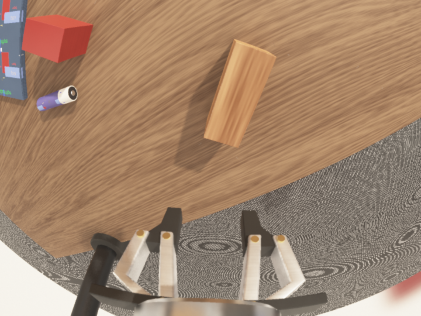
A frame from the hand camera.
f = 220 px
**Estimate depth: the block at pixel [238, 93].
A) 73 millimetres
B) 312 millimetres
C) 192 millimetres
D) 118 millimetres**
C

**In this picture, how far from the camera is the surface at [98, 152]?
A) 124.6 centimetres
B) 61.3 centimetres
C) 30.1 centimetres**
C

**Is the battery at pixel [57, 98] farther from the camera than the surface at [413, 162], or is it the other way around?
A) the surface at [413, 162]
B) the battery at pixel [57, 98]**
A

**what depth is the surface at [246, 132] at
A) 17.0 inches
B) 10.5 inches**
B

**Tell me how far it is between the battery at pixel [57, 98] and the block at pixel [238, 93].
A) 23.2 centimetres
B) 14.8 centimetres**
A

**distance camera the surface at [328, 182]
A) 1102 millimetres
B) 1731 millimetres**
A

